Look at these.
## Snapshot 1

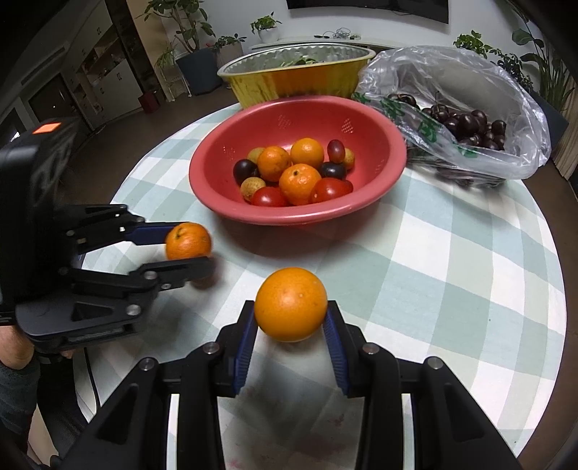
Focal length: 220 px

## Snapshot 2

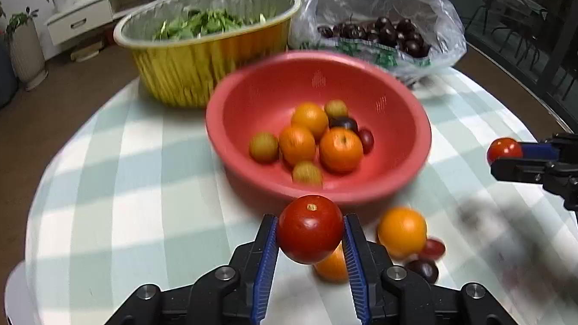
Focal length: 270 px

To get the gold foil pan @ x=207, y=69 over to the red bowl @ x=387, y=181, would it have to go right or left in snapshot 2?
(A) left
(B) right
(B) right
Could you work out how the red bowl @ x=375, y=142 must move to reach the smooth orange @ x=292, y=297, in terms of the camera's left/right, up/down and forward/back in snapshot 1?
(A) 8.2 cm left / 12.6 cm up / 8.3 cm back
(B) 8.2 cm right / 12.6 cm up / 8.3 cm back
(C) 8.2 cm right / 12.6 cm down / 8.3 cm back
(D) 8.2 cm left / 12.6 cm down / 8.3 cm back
(D) 8.2 cm left / 12.6 cm down / 8.3 cm back
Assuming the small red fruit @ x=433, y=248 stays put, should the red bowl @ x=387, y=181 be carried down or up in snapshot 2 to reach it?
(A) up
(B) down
(B) down
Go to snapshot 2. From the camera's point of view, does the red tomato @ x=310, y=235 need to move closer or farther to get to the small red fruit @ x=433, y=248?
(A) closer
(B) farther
(B) farther
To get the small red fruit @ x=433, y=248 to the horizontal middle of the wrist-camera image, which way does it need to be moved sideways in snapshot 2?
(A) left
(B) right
(A) left
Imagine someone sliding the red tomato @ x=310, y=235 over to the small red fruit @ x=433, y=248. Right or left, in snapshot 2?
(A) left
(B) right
(B) right
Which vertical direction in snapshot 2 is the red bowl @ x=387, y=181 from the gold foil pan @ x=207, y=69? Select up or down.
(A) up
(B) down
(B) down
